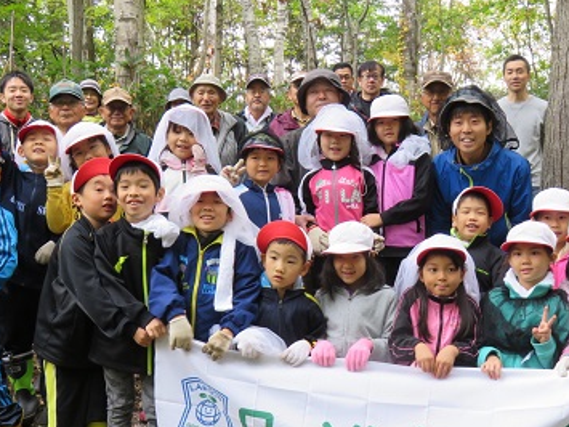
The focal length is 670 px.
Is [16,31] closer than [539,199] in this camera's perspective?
No

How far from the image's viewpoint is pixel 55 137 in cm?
528

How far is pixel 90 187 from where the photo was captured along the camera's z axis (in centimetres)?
458

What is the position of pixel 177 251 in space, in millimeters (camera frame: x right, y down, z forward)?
(-693, 248, 4431)

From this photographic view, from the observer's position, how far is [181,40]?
95.0ft

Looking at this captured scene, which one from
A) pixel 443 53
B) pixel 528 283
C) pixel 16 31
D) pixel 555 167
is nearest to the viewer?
pixel 528 283

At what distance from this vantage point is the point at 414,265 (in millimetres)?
4212

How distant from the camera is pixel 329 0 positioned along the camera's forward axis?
1762 centimetres

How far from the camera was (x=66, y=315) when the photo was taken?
439 cm

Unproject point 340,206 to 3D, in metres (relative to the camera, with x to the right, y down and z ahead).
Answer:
(0.42, -0.05, 4.97)

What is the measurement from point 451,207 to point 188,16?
23618mm

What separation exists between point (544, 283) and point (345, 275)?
1217 mm

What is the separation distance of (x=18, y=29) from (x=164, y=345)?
13588 millimetres

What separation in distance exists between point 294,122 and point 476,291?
11.4 feet

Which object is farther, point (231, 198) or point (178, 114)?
point (178, 114)

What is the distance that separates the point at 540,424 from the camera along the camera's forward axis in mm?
3675

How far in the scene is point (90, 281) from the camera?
4289 mm

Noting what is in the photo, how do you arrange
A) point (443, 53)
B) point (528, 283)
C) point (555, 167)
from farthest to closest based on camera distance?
point (443, 53), point (555, 167), point (528, 283)

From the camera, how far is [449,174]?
4.98m

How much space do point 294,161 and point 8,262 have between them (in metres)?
2.34

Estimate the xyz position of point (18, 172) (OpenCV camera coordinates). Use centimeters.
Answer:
(-202, -31, 532)

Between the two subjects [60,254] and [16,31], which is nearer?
[60,254]

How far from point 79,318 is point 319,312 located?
1549mm
